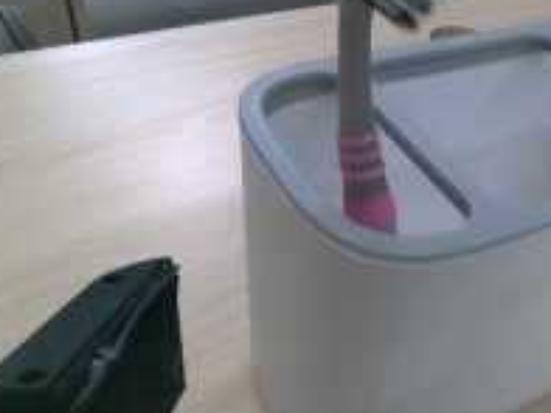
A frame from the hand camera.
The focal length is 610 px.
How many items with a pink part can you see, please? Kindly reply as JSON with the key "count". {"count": 1}
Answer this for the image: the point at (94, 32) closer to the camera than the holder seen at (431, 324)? No
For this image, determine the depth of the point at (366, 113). The depth is 11.1 cm.
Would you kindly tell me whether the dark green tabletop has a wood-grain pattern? The tabletop does have a wood-grain look, but it is pale beige rather than dark green.
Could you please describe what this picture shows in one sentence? A grey and pink handled object that looks like a toothbrush stands in a white divided holder with a grey rim, on a pale wood-grain surface, with a black gripper finger at the lower left.
